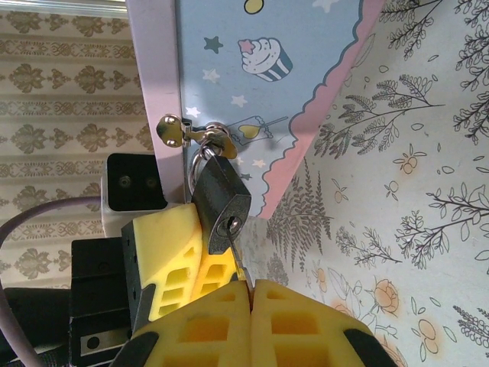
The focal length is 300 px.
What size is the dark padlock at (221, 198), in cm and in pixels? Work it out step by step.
Real size ≈ 3.7 cm
Endpoints: (209, 156), (233, 239)
Size in pixels = √((233 - 209)² + (239 - 156)²) = 86 px
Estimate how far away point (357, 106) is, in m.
0.17
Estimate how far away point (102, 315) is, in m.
0.16
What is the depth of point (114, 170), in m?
0.20
